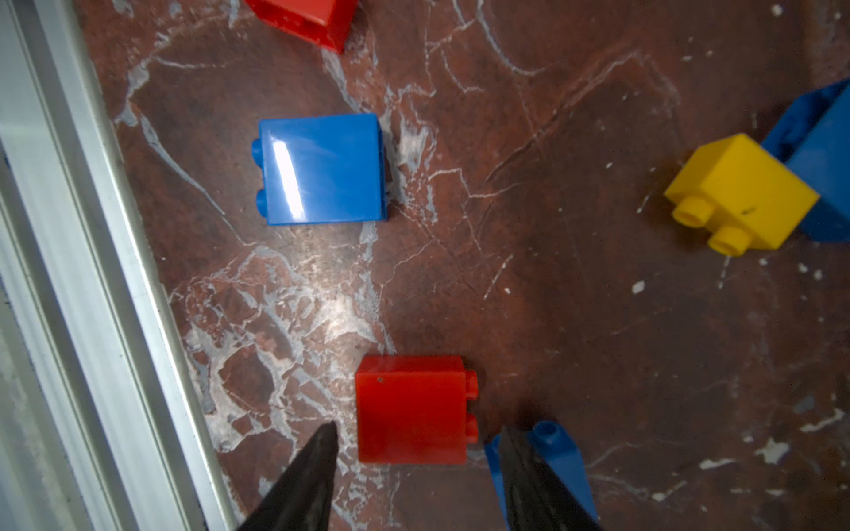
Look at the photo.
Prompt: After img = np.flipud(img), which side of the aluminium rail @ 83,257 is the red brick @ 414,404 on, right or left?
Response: right

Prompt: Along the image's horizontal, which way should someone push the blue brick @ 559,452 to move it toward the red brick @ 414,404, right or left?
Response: left

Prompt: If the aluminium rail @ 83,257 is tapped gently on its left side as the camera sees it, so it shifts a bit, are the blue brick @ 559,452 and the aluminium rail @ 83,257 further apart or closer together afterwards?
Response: closer together

